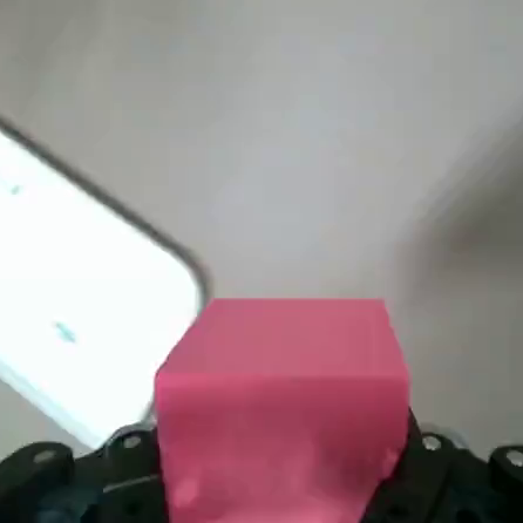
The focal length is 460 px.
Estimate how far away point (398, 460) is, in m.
0.104
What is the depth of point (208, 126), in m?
0.312
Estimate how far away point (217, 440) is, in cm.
11.5
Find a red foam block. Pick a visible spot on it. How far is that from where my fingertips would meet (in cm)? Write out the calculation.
Where the fingertips would meet: pixel (296, 395), depth ≈ 15.6 cm
Red foam block: pixel (280, 394), depth ≈ 11.4 cm
Forward = object depth − fingertip depth = 11.4 − 15.6 = -4.2 cm
Right of the fingertips ≈ -0.2 cm
Down from the fingertips ≈ -1.4 cm
Straight-line distance = √(forward² + right² + down²) = √((-4.2)² + (-0.2)² + (-1.4)²) = 4.4 cm
